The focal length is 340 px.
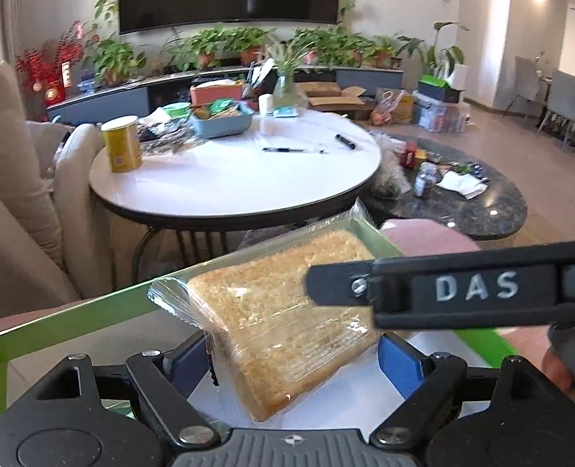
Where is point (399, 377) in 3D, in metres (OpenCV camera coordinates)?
(0.041, 0.052, 0.110)

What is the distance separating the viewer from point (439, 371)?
0.085 metres

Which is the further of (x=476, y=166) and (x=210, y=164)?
(x=476, y=166)

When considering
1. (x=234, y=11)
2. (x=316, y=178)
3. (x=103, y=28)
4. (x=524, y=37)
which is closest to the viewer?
(x=316, y=178)

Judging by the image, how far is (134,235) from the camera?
110.1 cm

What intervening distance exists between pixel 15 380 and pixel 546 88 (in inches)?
186.81

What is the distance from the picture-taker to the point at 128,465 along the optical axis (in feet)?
0.149

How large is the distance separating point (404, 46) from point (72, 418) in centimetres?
297.8

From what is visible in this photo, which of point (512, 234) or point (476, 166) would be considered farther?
point (476, 166)

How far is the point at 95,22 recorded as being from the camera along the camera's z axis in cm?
153.8

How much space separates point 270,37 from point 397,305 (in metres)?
2.429

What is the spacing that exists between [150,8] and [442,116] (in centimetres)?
218.1

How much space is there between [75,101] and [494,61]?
13.618ft

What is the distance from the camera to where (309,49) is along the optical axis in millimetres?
2132

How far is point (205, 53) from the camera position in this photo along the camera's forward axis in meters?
1.855

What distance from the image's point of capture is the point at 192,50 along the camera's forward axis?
183.3cm

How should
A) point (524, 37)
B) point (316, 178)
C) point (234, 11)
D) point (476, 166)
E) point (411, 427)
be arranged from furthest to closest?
point (524, 37), point (234, 11), point (476, 166), point (316, 178), point (411, 427)

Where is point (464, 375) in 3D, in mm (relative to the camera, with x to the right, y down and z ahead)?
(52, 41, 82)

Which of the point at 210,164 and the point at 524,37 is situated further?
the point at 524,37

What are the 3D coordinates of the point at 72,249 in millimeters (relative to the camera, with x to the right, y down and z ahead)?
(-393, 23, 524)

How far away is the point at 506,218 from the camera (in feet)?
2.394

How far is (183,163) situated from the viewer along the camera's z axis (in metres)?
0.712

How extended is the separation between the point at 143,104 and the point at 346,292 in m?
2.080
